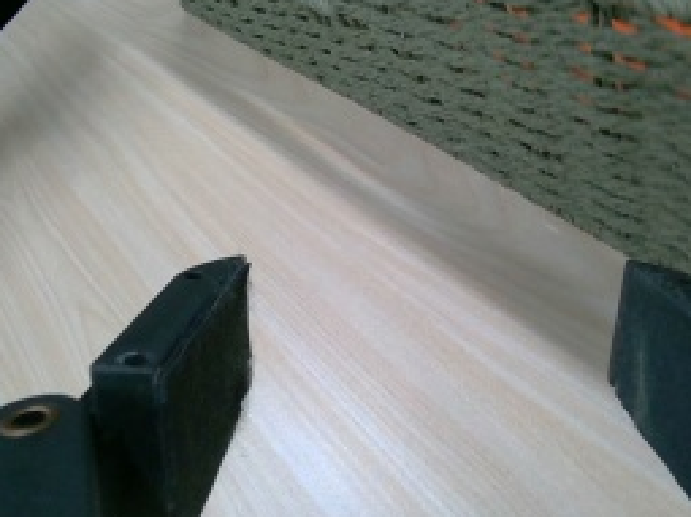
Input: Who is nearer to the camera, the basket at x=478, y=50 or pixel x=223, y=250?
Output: the basket at x=478, y=50
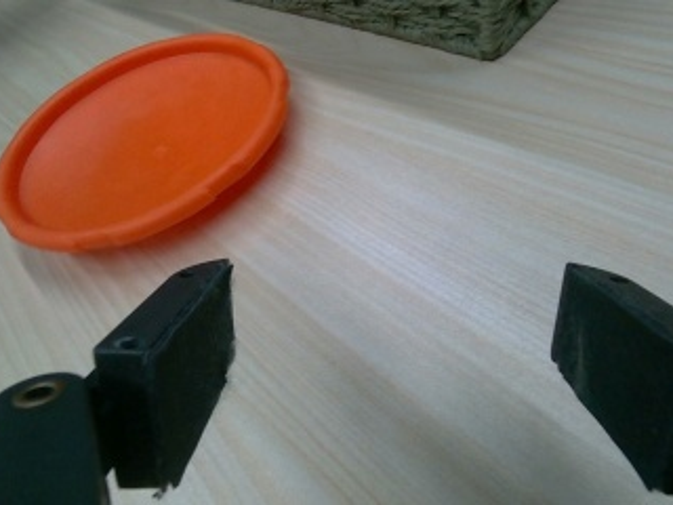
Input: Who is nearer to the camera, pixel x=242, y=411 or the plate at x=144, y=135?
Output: pixel x=242, y=411
